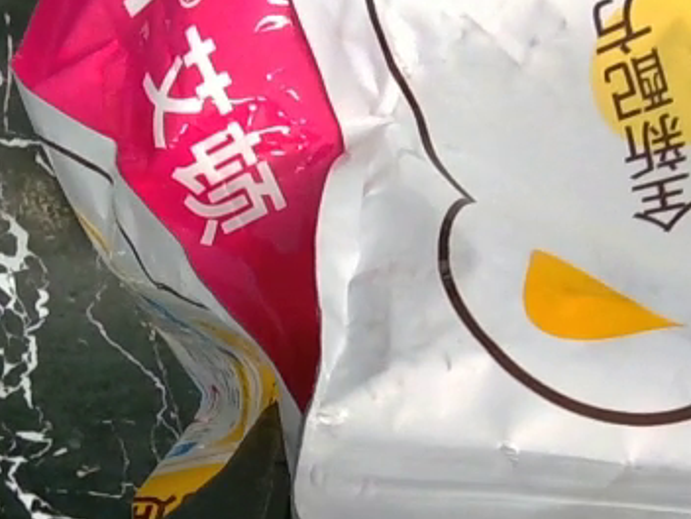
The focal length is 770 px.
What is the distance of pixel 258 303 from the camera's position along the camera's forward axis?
0.144 metres

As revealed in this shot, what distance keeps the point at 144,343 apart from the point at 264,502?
0.281m

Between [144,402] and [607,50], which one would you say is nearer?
[607,50]

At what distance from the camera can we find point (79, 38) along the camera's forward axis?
0.171 metres

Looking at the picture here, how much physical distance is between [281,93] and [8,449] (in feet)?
0.914

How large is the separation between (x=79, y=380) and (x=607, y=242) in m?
0.293

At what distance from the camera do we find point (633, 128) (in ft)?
0.413

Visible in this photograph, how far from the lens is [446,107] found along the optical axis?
0.140 meters

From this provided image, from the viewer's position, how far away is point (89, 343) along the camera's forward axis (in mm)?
350

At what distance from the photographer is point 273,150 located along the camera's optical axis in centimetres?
14.8

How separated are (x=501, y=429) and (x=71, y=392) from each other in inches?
11.95

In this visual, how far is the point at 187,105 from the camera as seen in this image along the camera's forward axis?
0.153 metres

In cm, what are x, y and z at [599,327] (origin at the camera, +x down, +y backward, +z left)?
(0.9, -10.5, -3.4)

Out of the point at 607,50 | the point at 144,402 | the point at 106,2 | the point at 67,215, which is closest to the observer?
the point at 607,50

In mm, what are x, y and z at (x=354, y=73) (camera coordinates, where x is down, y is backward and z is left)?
(-34, -147, -1)

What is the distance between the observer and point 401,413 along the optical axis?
9.3cm

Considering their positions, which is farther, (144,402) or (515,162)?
(144,402)

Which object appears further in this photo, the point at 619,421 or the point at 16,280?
the point at 16,280

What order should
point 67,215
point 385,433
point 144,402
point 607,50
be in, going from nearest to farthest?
point 385,433 < point 607,50 < point 67,215 < point 144,402

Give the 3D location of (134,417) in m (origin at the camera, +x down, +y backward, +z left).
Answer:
(0.078, -0.372, 0.105)

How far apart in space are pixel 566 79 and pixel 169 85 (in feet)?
0.247

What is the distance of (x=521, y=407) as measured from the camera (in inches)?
3.75
